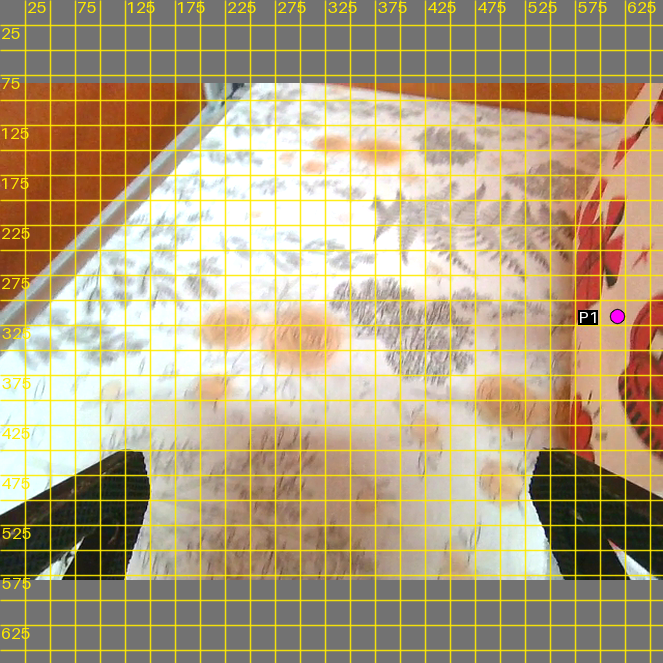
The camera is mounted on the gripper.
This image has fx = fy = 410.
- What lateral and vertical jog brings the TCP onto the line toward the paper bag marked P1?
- Right: 10.5 cm, up: 1.0 cm.
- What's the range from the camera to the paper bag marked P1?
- 15.1 cm.
